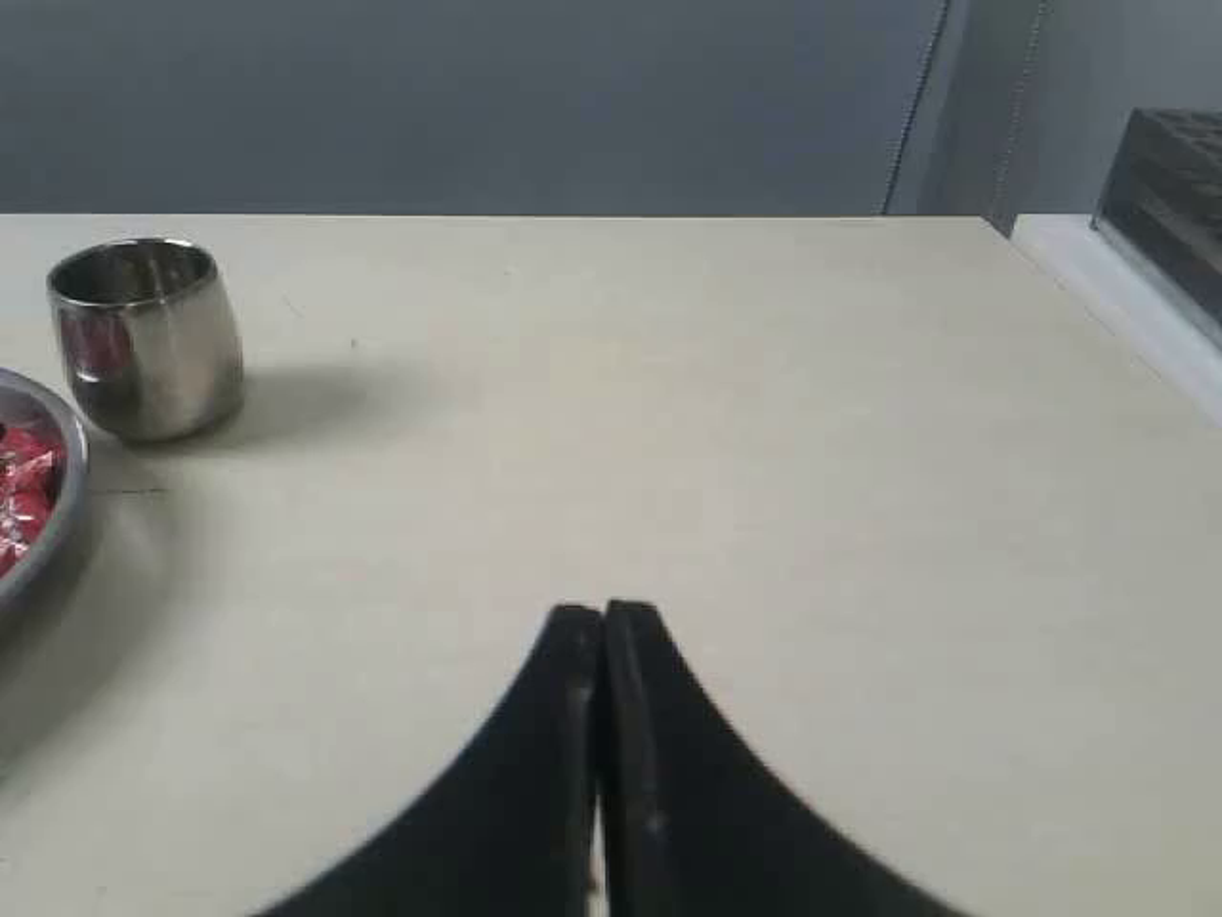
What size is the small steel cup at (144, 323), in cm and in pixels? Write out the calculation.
Actual size ≈ 9.4 cm
Edge pixels: (127, 241), (170, 440)
Size in pixels = √((170 − 127)² + (440 − 241)²) = 204 px
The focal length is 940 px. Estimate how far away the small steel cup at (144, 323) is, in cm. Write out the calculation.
Distance = focal length × actual size ÷ size in pixels = 940 × 9.4 ÷ 204 = 43.3 cm
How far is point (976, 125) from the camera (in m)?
0.872
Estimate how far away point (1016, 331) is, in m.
0.547
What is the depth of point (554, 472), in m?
0.424
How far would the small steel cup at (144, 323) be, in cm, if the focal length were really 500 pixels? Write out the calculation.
Distance = focal length × actual size ÷ size in pixels = 500 × 9.4 ÷ 204 = 23.0 cm
